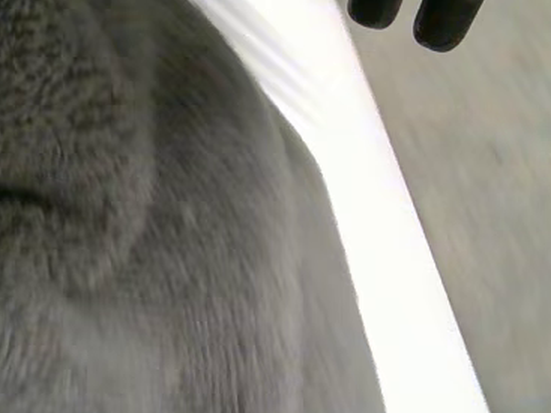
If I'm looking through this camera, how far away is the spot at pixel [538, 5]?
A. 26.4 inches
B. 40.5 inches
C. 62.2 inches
A.
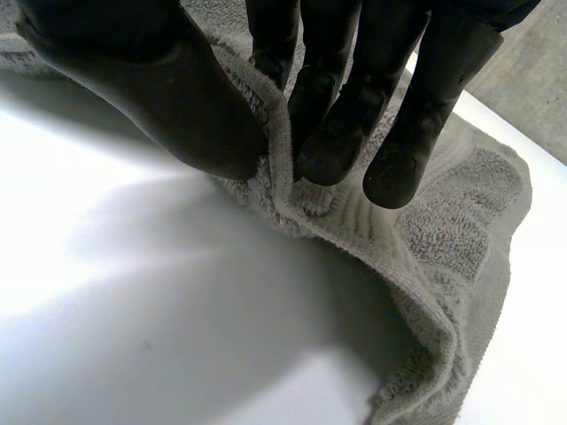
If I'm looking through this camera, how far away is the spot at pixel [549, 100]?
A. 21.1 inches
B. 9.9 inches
A.
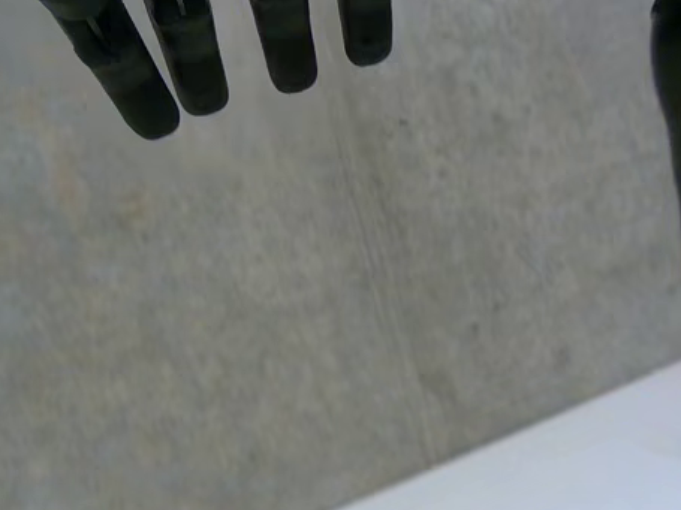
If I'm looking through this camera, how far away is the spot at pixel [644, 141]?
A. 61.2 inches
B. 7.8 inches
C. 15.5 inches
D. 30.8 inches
D.
